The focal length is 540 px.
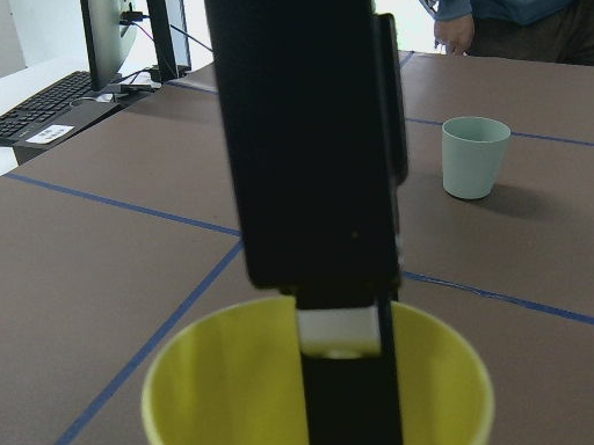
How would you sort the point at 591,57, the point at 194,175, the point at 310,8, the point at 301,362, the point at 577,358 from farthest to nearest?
the point at 591,57
the point at 194,175
the point at 577,358
the point at 301,362
the point at 310,8

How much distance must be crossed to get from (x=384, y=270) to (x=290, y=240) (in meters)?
0.020

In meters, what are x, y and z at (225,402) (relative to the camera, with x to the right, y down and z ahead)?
(-0.018, 0.045, 0.134)

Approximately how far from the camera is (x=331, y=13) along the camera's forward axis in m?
0.097

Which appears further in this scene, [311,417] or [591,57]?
[591,57]

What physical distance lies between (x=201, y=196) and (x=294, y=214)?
1.970 ft

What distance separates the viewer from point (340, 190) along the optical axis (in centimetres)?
10.5

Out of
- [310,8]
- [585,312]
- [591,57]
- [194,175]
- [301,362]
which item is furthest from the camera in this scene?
[591,57]

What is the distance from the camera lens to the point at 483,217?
64.1 cm

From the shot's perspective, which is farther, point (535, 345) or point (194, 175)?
point (194, 175)

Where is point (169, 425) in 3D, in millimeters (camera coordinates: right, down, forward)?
(-28, 46, 120)

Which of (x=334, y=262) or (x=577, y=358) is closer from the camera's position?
(x=334, y=262)

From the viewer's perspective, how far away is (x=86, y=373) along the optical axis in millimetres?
449

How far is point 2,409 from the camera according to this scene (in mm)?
419

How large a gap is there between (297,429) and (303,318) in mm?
40

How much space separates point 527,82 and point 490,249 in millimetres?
569

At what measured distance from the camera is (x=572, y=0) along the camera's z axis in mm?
1189

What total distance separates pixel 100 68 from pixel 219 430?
93.6 centimetres

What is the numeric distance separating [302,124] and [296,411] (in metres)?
0.080

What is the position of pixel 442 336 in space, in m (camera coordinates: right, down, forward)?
(0.035, 0.028, 0.133)

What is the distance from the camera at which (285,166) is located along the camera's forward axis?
105 millimetres

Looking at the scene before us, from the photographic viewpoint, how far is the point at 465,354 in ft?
0.415

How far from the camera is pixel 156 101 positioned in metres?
0.985
